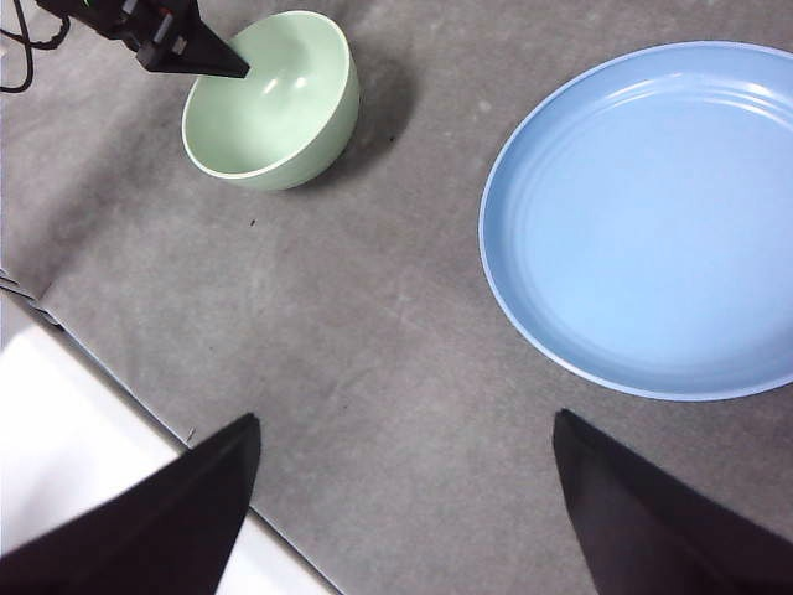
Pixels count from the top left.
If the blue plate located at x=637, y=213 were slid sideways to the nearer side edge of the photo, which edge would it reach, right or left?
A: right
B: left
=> A
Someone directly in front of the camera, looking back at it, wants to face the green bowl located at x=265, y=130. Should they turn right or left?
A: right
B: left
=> A
